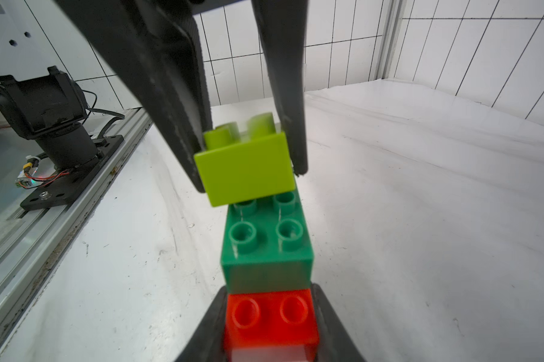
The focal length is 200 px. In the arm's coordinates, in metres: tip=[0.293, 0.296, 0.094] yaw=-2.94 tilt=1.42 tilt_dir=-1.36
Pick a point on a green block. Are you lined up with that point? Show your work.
Green block: at (244, 167)
Spot straight below the gripper: (270, 297)
Gap right in the picture ≈ -0.007 m
Gap up in the picture ≈ 0.015 m
Picture right, in the arm's axes = (cos(yaw), sin(yaw)) = (cos(-2.94), sin(-2.94)) = (-0.980, -0.200)
Picture up, in the arm's axes = (-sin(yaw), cos(yaw)) = (0.200, -0.980)
Move = gap right × picture right + gap up × picture up = -0.007 × (-0.980, -0.200) + 0.015 × (0.200, -0.980) = (0.010, -0.013) m
Goal = tip + move = (0.293, 0.296) + (0.010, -0.013) = (0.303, 0.283) m
Length of the move = √(0.010² + (-0.013)²) = 0.016 m
Lined up (within 0.02 m)? 0.016 < 0.02, so yes
